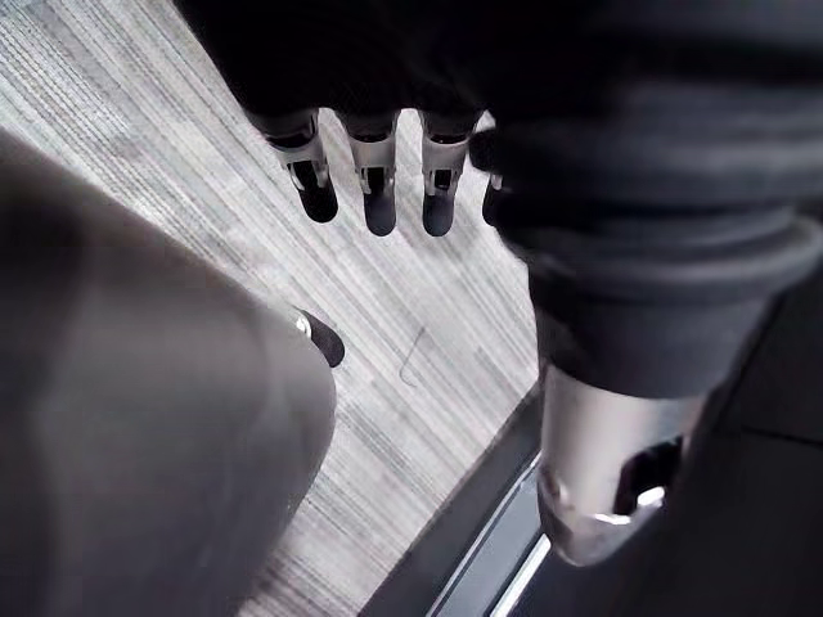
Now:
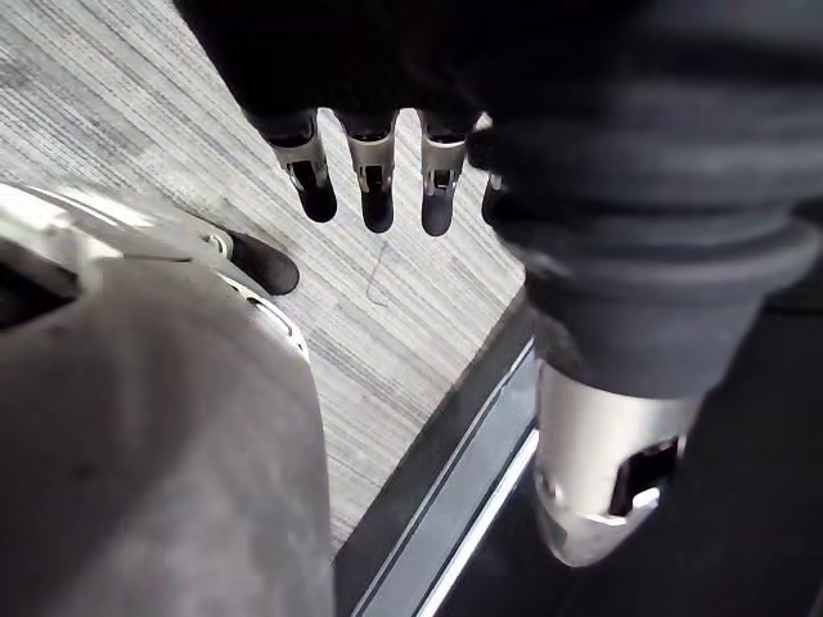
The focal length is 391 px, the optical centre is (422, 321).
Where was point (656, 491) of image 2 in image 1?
on the gripper
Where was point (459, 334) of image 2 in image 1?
[478, 421]
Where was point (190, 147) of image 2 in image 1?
[271, 229]
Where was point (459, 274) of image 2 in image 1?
[484, 364]
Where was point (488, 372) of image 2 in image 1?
[504, 461]
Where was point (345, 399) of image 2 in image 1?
[366, 475]
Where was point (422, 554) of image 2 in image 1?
out of view
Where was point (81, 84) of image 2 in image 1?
[187, 164]
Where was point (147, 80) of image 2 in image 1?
[245, 169]
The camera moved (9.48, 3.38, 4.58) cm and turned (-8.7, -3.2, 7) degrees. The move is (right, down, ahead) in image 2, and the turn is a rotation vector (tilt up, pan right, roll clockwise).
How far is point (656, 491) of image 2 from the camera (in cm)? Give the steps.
Match in image 1: it moves with the camera, so can't triangulate
Estimated depth ≈ 8.6 cm
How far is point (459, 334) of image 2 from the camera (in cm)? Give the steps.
Match in image 1: (478, 421)
Lens distortion: small
With the camera's turn undone = (478, 421) rotated by (8.7, 3.2, -7) degrees = (507, 352)
Disparity in x = 507 − 459 = 48 px
Pixels from centre = 507 − 422 = 85 px
Depth = (focal length × move right − pixels from centre × move ahead) ÷ disparity = (391 × 9.48 − 85 × 4.58) ÷ 48 = (3706.68 − 389.3) ÷ 48 = 3317.38 ÷ 48 = 69.1 cm
